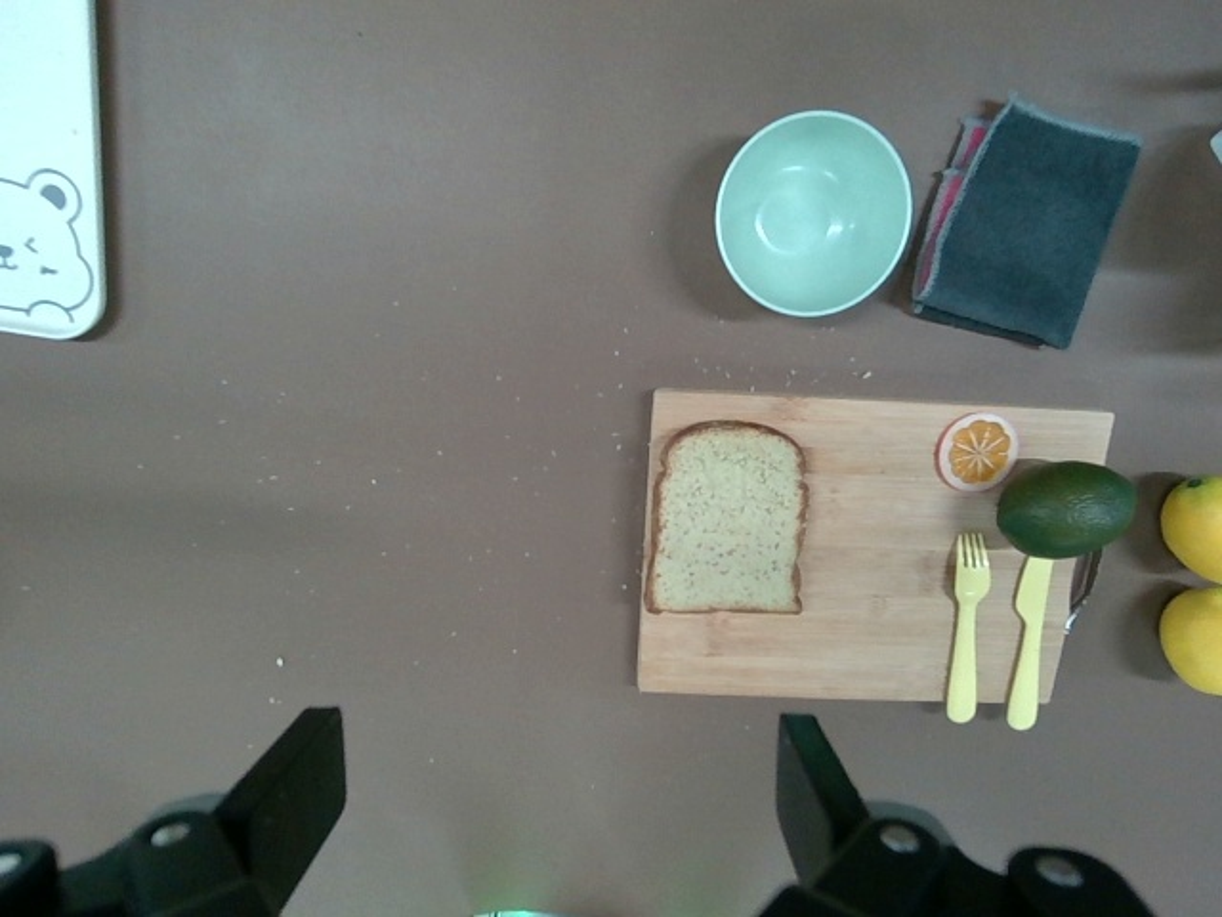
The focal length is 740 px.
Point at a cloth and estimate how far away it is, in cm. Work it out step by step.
Position in the image: (1033, 186)
Endpoints: (986, 333), (1056, 117)
Apparent size = √((1056 - 986)² + (333 - 117)²) = 227 px
True size ≈ 14.1 cm
Distance = focal length × true size / apparent size = 740 × 14.1 / 227 = 46.0 cm
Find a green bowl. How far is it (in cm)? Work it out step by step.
Position in the image: (816, 191)
Endpoints: (814, 111), (814, 316)
Apparent size = 316 - 111 = 205 px
True size ≈ 12.0 cm
Distance = focal length × true size / apparent size = 740 × 12.0 / 205 = 43.3 cm
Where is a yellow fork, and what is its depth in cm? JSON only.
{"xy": [974, 581], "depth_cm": 54.1}
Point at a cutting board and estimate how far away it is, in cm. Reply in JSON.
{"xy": [867, 639], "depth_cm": 56.5}
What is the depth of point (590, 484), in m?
0.547
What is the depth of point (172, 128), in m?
0.482
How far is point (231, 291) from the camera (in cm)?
51.0
